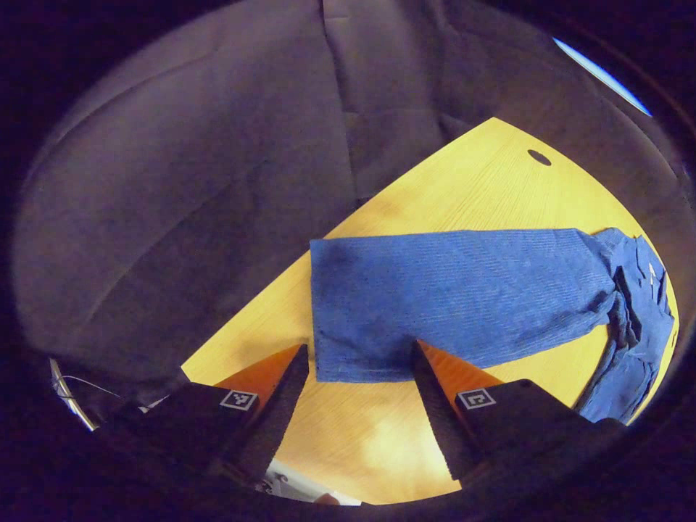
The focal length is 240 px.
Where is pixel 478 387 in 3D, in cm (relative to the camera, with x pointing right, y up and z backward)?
(5.8, -6.4, -7.6)

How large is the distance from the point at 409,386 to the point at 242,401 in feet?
0.38

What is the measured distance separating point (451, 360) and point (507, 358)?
0.07 m

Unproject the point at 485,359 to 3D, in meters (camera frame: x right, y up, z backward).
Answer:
(0.101, -0.082, -0.134)

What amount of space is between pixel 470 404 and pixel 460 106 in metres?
0.55

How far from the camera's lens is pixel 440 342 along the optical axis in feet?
0.49

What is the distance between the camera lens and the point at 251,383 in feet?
0.29

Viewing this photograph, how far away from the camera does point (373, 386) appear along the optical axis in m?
0.14

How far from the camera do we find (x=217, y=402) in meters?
0.06

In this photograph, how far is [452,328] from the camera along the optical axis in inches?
6.03

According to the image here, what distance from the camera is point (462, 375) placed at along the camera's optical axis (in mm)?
91

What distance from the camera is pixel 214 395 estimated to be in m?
0.07

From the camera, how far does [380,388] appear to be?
13.9 cm

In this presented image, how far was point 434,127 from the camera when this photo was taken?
43.9 cm

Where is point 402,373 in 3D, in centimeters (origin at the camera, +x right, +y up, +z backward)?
(3.8, -8.9, -14.1)

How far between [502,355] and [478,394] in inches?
3.75
